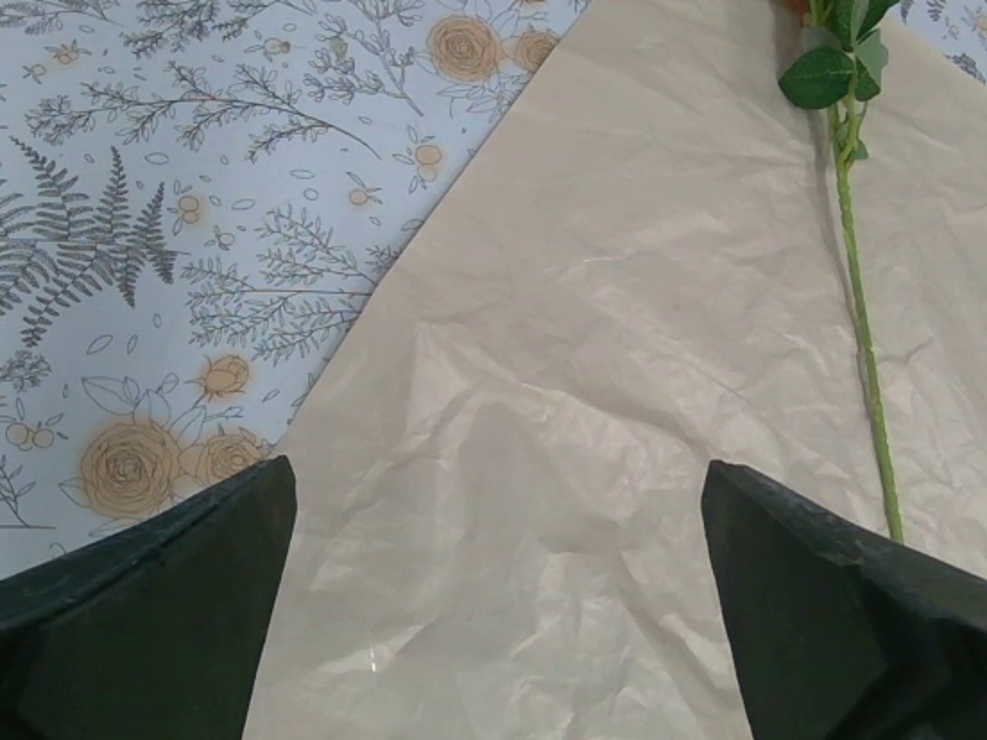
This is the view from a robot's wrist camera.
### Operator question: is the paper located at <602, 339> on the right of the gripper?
Yep

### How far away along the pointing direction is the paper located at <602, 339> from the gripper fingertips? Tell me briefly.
18.0cm ahead.

